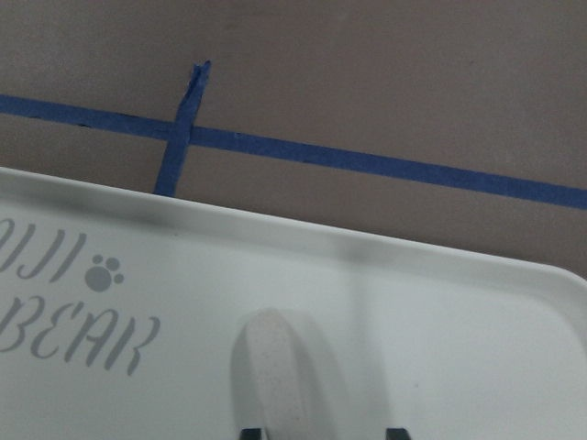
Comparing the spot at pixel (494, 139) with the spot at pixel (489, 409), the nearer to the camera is the spot at pixel (489, 409).
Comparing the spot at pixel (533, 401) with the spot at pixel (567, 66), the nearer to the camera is the spot at pixel (533, 401).
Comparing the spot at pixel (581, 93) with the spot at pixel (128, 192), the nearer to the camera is the spot at pixel (128, 192).
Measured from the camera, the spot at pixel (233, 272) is eighteen centimetres away.
